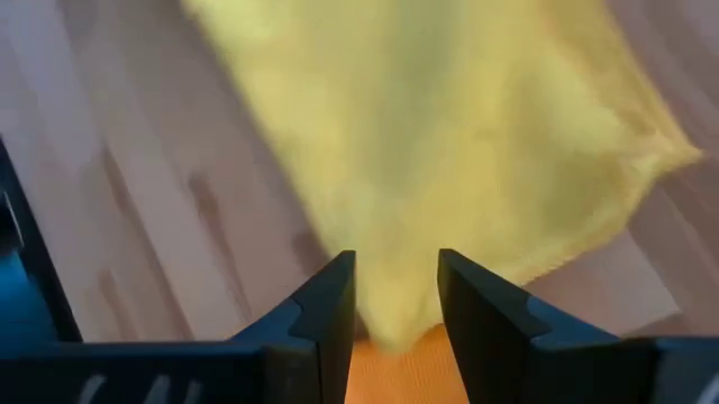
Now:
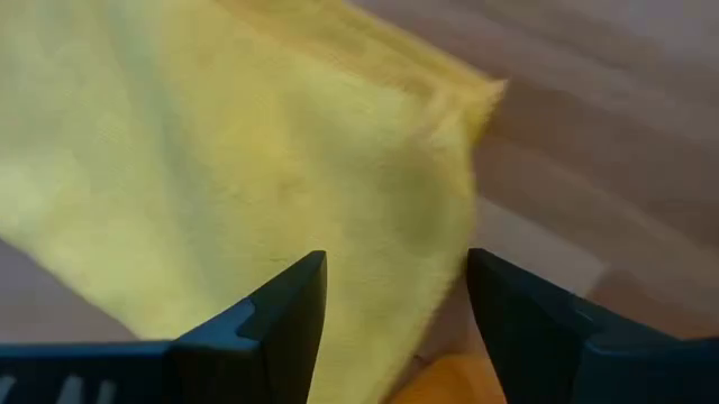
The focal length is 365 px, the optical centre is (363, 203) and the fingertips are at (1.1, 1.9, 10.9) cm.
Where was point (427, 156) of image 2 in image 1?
[618, 168]
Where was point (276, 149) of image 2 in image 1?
[490, 103]
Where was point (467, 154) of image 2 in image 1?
[648, 181]
